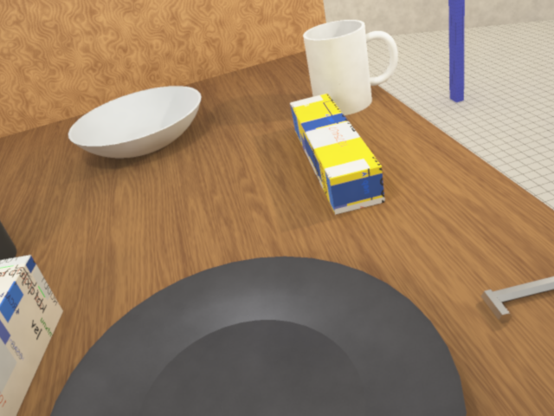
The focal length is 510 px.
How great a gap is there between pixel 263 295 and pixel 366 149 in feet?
0.593

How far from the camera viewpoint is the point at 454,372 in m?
0.292

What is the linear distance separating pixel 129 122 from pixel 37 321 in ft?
1.377

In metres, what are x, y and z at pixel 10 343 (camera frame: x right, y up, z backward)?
(-0.189, -0.096, -0.354)

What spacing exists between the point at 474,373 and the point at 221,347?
0.541 ft

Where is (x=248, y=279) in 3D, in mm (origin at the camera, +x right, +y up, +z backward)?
(-22, -56, -399)

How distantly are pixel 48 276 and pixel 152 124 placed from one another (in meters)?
0.329

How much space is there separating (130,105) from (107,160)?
0.120m

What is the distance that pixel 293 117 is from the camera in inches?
24.21

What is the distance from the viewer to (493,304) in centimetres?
34.4

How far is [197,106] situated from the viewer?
0.664 meters

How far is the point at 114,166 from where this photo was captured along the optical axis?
2.165ft

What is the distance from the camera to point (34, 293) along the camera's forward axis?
39.3 centimetres

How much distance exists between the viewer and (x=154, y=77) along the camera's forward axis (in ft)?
2.843

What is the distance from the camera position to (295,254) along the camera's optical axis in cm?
43.8

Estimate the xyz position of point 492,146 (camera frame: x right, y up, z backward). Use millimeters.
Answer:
(916, 261, -2231)

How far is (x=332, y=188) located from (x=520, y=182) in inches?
69.08

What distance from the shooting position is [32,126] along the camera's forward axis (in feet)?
2.805
